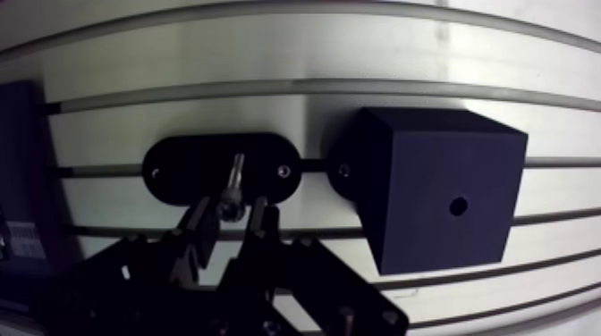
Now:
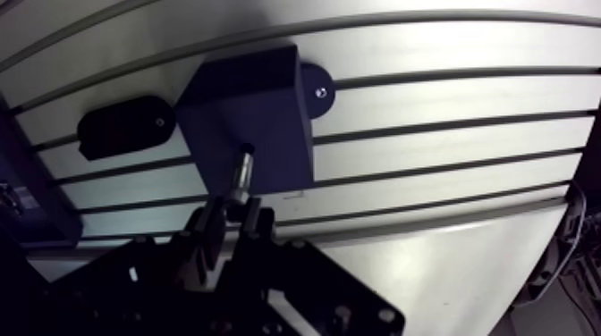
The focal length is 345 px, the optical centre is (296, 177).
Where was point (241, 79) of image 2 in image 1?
[451, 122]
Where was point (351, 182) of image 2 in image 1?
[468, 280]
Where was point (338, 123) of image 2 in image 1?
hidden
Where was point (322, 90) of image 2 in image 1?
hidden
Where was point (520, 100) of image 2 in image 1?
out of view
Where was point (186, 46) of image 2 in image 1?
[343, 81]
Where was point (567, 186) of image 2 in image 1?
out of view
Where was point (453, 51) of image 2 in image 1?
[579, 139]
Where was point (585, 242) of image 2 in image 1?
out of view
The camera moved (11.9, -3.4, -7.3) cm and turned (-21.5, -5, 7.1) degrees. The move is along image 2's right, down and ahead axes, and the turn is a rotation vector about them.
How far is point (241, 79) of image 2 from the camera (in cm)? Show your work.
Match in image 1: (451, 122)
Lens distortion: too large to triangulate
Depth ≈ 20.5 cm
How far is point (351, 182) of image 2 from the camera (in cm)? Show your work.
Match in image 1: (468, 280)
Lens distortion: too large to triangulate
Depth ≈ 32.5 cm
